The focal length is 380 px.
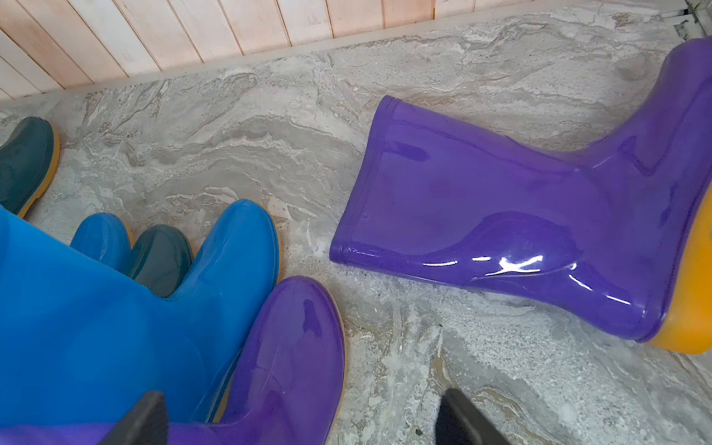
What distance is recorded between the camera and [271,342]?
0.319 metres

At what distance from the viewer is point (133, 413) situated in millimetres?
80

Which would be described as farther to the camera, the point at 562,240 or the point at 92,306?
the point at 562,240

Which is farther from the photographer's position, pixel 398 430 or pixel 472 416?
pixel 398 430

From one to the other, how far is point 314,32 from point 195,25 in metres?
0.171

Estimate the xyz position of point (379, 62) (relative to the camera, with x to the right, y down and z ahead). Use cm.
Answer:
(2.6, -18.9, 46.8)

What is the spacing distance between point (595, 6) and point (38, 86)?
82.6cm

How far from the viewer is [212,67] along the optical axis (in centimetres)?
51.4

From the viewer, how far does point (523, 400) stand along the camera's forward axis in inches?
12.91

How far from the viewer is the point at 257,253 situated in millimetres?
356

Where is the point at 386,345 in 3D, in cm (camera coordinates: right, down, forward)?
(2.5, 10.3, 35.4)

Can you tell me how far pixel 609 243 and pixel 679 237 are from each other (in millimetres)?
41

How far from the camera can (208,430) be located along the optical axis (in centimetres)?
19.8

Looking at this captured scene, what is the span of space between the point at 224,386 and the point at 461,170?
0.887 feet

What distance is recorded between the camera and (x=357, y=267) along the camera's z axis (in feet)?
1.230

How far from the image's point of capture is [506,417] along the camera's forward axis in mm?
324

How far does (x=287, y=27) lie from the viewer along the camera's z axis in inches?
19.73

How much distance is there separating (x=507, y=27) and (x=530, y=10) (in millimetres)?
41

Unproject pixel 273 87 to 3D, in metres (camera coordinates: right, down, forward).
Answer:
(-0.112, -0.169, 0.481)

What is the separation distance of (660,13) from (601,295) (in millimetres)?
332

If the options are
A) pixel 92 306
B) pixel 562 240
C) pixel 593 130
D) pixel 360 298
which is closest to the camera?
pixel 92 306

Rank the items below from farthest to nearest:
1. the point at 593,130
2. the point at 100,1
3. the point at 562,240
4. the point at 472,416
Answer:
the point at 100,1, the point at 593,130, the point at 562,240, the point at 472,416
